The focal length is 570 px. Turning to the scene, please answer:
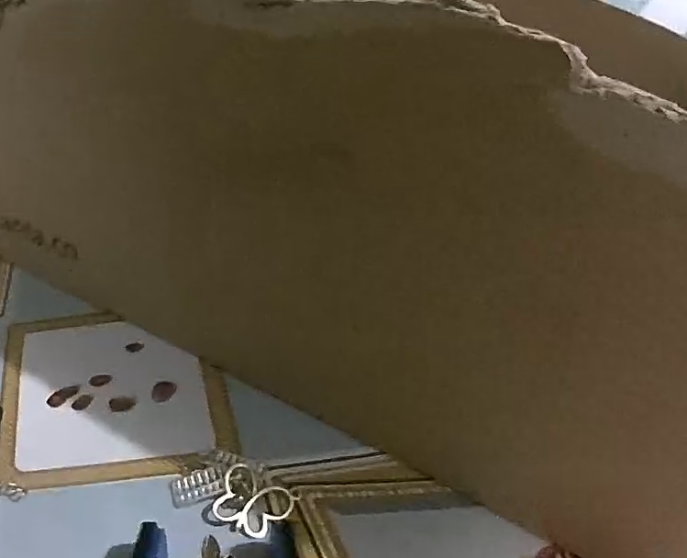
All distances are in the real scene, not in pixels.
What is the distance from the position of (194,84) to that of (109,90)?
0.024 meters

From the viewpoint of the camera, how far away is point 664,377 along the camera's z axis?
0.088m

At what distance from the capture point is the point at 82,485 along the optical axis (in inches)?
4.62

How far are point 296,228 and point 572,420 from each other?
2.59 inches

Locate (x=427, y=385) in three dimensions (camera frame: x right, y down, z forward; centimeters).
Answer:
(1.8, 2.2, 11.7)

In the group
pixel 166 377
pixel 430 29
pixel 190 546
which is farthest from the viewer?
pixel 166 377

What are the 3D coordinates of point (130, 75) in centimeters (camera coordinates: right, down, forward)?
(-4.1, -4.4, 10.7)

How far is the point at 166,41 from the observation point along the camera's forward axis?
100 mm

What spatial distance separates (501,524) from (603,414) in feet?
0.148

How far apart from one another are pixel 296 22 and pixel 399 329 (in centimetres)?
6.1

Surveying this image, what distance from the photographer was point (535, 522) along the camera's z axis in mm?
122

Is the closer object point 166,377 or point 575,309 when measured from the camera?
point 575,309

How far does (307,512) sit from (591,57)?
255mm

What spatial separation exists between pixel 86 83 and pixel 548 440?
12.5 centimetres

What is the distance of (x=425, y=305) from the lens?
10.7cm

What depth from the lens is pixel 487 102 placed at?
3.19 inches

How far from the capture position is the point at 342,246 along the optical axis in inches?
4.29

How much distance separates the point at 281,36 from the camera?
90 mm

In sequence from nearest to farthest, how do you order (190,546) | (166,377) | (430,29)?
(430,29) → (190,546) → (166,377)

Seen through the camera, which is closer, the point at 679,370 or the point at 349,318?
the point at 679,370

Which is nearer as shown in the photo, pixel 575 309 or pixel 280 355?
pixel 575 309

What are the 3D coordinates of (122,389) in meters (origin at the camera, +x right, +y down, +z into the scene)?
(-0.060, 0.029, 0.142)

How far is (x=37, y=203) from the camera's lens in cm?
14.9
